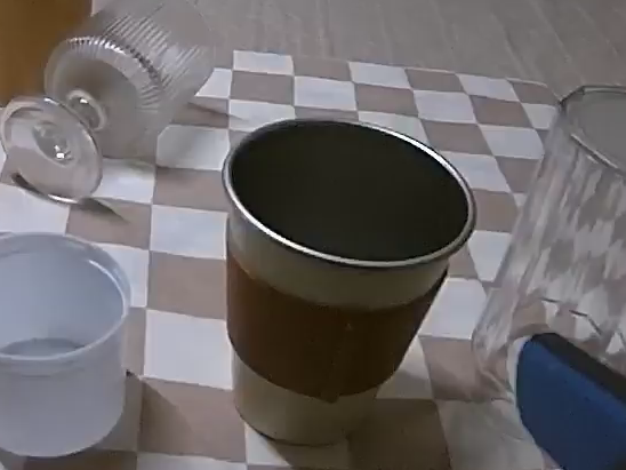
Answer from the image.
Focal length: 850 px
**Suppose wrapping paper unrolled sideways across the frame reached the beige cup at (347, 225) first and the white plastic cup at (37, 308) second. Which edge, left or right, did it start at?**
Right.

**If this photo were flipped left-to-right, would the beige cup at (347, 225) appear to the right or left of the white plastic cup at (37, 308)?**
Left.

